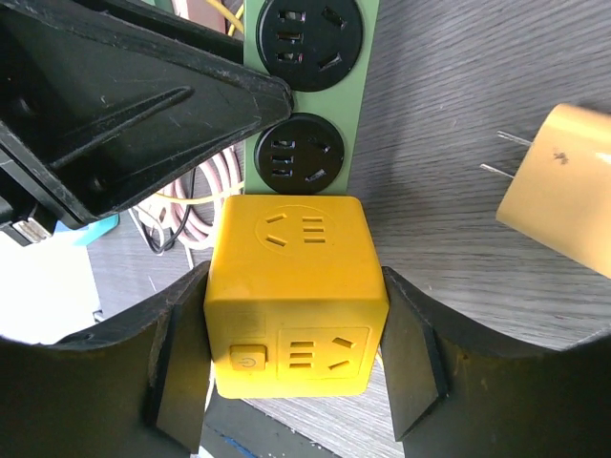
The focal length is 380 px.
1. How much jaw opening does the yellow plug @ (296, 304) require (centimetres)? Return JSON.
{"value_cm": 5.5}
